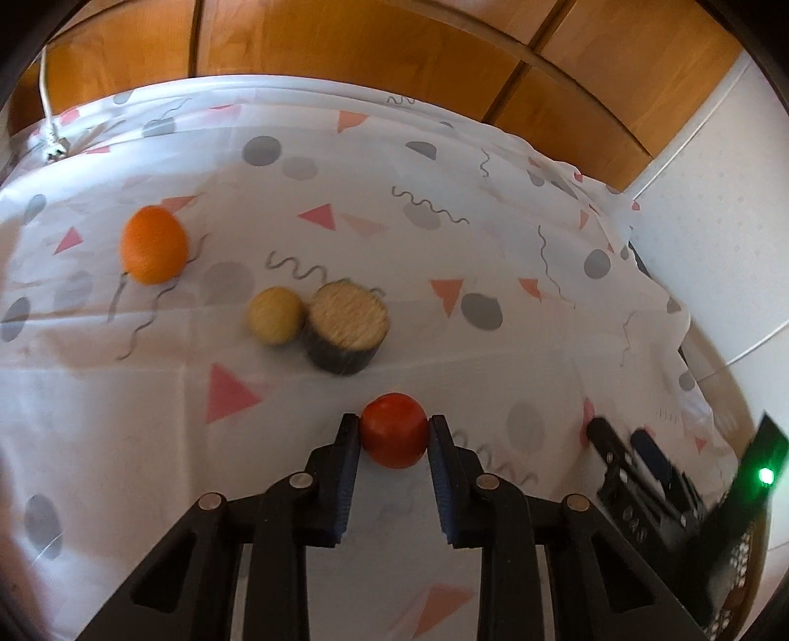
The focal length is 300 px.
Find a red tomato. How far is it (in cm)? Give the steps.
Pixel: (393, 426)
Edge pixels: (394, 392), (394, 468)
Span in pixels = 468 − 392 = 76 px
True span ≈ 3.0 cm
Depth = focal length × true span ÷ span in pixels = 300 × 3.0 ÷ 76 = 11.8 cm
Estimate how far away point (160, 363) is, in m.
0.105
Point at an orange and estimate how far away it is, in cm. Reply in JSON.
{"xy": [154, 243], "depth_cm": 10.0}
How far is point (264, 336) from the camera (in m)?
0.120
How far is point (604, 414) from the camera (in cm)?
18.6
